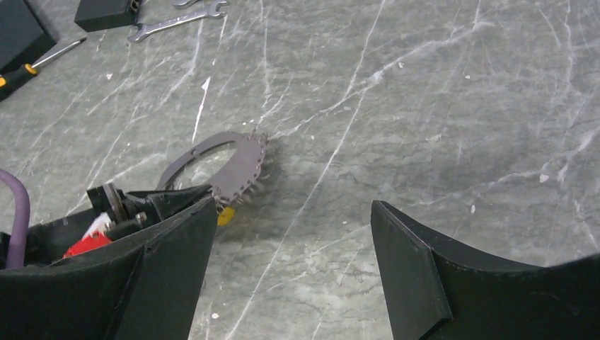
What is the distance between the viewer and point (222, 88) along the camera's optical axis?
42.2 centimetres

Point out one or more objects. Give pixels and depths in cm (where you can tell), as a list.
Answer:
- keyring [226, 159]
- yellow key [226, 217]: 35.3 cm

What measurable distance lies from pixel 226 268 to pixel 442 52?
358 mm

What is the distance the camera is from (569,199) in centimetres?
29.1

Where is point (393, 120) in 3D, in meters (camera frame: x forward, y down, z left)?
(0.354, -0.055, -0.101)

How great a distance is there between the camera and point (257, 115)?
39.5 cm

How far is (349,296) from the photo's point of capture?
0.306m

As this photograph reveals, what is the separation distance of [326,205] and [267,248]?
0.262 feet

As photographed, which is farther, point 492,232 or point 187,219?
point 492,232

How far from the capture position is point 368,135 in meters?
0.355

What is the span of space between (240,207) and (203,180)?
0.212 feet

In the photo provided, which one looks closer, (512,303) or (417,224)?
(512,303)

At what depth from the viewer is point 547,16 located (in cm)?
35.3

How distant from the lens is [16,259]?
7.24 inches

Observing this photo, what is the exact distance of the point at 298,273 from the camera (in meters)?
0.324

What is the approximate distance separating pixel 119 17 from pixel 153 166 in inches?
10.79

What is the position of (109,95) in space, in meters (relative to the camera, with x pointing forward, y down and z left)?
(0.464, -0.111, 0.299)

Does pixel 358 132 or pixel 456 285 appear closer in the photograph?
pixel 456 285
